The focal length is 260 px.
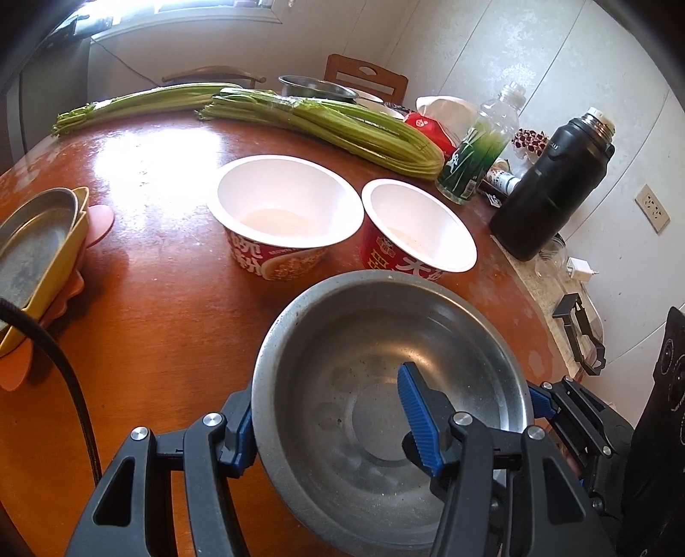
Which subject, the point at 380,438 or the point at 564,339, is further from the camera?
the point at 564,339

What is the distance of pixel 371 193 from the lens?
19.7 centimetres

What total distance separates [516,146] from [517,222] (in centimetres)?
41.7

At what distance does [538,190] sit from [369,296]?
343mm

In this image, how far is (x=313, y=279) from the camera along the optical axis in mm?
198

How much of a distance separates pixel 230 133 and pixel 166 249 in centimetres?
24.0

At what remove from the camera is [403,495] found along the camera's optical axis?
4.23 inches

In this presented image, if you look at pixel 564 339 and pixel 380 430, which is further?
pixel 564 339

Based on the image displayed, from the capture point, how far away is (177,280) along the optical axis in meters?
0.16

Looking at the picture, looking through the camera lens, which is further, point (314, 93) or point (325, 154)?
point (314, 93)

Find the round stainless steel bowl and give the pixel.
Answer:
(385, 386)

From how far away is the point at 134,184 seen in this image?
7.59 inches

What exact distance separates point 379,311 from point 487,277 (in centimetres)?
21.4

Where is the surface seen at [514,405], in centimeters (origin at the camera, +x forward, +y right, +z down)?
(11.7, 10.0, 6.1)

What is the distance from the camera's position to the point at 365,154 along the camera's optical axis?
0.34 meters

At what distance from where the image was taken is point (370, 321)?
14.8cm

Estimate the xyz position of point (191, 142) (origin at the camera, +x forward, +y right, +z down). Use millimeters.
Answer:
(262, -197, -208)

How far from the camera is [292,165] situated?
19.2 cm
